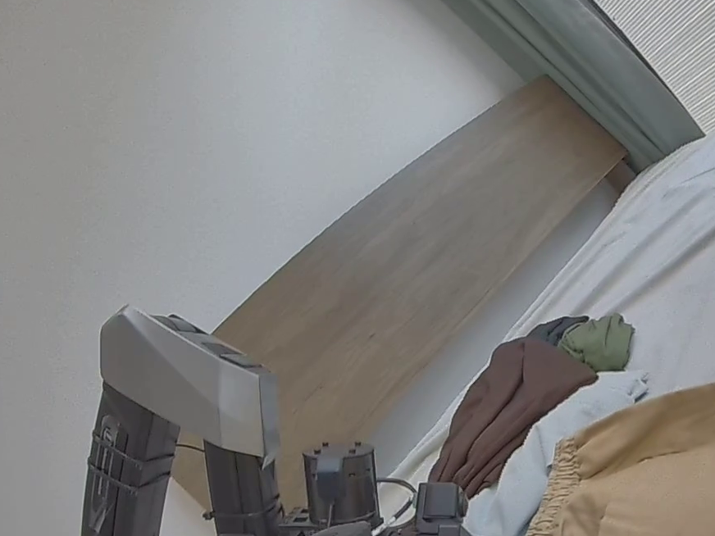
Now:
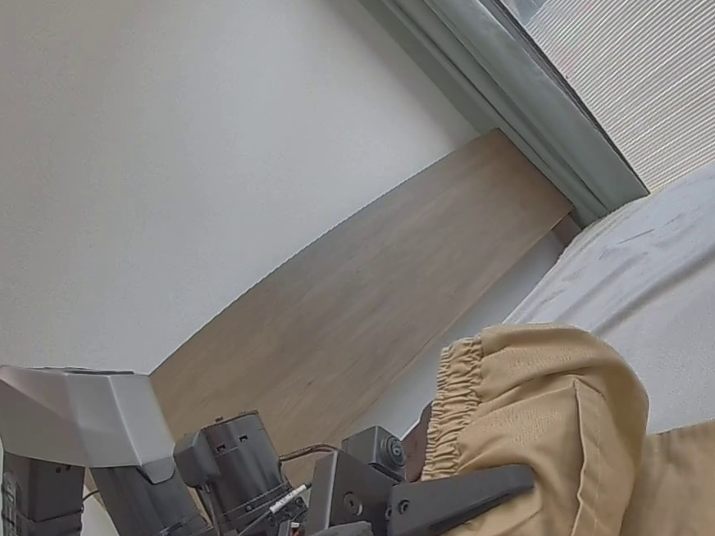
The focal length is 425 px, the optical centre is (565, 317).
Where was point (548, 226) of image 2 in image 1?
[603, 171]
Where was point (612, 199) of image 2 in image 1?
[666, 142]
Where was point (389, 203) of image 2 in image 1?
[441, 154]
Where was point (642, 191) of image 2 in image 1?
[697, 133]
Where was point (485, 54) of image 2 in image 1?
out of view
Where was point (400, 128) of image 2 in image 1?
[447, 79]
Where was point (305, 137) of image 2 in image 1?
[351, 94]
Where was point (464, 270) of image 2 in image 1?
[521, 219]
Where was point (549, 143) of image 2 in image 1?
[600, 87]
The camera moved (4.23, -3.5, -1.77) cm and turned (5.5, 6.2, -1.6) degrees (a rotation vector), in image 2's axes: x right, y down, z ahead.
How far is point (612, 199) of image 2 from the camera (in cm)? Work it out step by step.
In image 1: (666, 142)
Lens distortion: too large to triangulate
Depth ~ 135.0 cm
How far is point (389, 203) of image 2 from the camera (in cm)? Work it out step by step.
In image 1: (441, 154)
Lens distortion: too large to triangulate
Depth ~ 109.0 cm
